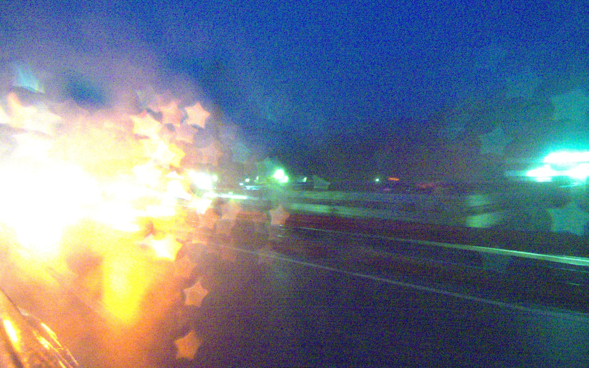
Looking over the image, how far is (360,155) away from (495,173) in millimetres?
10935

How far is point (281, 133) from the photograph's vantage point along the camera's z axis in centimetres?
2405

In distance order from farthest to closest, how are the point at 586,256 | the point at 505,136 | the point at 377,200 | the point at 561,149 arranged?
1. the point at 377,200
2. the point at 505,136
3. the point at 561,149
4. the point at 586,256

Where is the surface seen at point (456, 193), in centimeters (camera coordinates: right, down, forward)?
(2047, 120, 3761)

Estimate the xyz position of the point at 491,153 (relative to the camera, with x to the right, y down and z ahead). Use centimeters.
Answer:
(1307, -185, 1982)

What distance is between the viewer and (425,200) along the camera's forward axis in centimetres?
3511

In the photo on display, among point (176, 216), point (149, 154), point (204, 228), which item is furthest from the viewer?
point (149, 154)

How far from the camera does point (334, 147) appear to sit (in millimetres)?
29694

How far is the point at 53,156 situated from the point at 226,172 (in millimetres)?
25372

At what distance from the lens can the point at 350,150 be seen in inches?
1082

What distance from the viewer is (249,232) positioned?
2406cm

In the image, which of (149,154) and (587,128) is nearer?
(587,128)

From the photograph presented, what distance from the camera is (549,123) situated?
56.9 ft

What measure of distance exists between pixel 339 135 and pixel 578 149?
1618 centimetres

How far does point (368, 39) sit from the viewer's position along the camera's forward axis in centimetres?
130

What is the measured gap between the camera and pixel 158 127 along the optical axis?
316 centimetres

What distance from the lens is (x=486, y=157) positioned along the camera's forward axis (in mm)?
20059

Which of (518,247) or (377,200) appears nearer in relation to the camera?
(518,247)

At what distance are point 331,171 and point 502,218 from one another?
942 inches

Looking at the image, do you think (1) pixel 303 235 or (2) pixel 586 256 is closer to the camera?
(2) pixel 586 256

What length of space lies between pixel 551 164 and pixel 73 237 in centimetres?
2371

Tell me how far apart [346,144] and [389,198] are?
15.0 m

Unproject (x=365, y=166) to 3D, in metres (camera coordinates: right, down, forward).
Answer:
(7.08, -1.53, 28.84)
